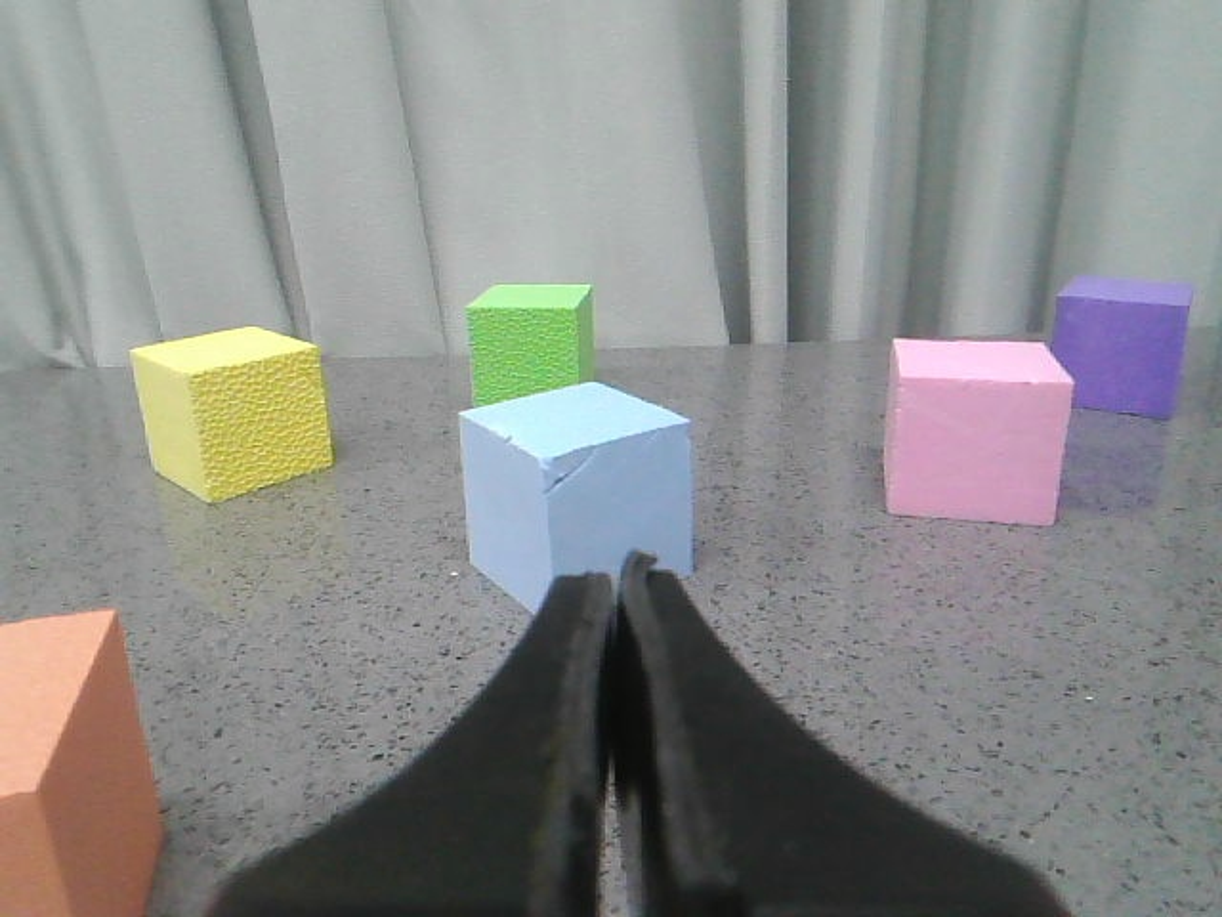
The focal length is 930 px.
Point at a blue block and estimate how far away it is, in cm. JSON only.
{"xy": [579, 469], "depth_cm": 29.7}
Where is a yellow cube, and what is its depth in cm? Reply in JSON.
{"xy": [231, 400], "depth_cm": 40.8}
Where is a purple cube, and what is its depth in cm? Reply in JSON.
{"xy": [1121, 329], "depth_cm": 48.3}
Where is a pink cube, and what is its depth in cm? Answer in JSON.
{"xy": [978, 409], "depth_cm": 36.2}
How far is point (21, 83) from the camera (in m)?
0.593
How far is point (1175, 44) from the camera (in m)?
0.626
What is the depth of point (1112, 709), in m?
0.262
